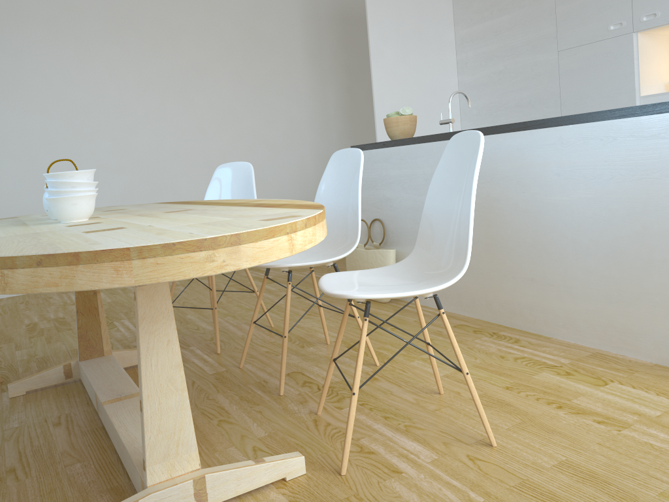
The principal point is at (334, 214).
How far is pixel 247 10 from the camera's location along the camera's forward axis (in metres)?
5.72

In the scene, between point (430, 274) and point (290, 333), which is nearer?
point (430, 274)

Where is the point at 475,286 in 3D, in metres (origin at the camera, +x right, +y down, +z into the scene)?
(0.71, 0.36, 2.90)

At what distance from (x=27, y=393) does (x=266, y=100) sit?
156 inches

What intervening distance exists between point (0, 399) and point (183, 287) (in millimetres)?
2140

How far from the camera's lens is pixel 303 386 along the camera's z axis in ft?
7.27

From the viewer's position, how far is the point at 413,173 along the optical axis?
127 inches

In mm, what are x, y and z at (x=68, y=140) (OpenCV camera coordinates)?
(-2264, -633, 4929)

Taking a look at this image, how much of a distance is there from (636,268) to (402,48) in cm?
334

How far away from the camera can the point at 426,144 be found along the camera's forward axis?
3.10 m

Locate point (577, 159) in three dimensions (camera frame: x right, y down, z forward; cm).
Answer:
(98, -22, 232)

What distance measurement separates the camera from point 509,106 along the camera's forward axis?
16.0ft

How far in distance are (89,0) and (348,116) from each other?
9.04ft

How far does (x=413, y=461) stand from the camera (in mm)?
1595

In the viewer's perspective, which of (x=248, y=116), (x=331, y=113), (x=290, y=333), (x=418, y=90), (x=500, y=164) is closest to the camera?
(x=500, y=164)

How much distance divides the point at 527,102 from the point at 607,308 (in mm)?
2789

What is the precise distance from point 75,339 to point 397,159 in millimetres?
2069

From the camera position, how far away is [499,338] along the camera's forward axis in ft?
8.49

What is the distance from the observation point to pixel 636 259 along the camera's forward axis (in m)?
2.16

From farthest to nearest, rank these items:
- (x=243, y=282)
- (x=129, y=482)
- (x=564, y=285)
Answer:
(x=243, y=282), (x=564, y=285), (x=129, y=482)

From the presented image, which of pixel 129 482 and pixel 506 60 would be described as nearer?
pixel 129 482

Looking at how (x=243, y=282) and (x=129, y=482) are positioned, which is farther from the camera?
(x=243, y=282)

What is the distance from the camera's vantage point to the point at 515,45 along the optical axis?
4.75 meters
